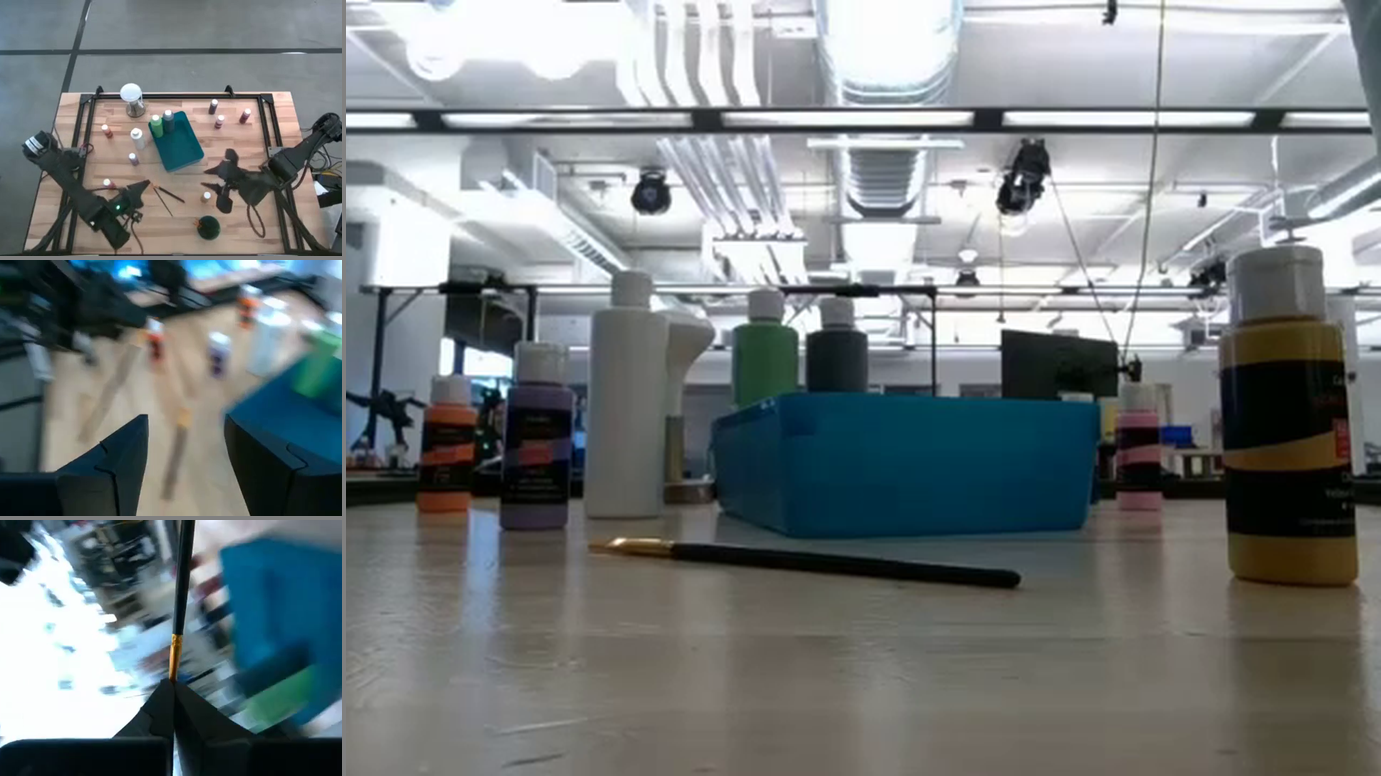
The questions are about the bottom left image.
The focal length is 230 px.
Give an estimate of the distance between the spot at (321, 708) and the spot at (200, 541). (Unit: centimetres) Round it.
Best guess: 42 cm.
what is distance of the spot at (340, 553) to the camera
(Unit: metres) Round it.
0.25 m.
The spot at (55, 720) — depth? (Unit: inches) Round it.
The spot at (55, 720) sits about 125 in away.
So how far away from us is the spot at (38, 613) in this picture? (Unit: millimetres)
It's roughly 2759 mm from the lens.
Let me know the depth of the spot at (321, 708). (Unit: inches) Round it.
It's 14 in away.
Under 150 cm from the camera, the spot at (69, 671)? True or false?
False.
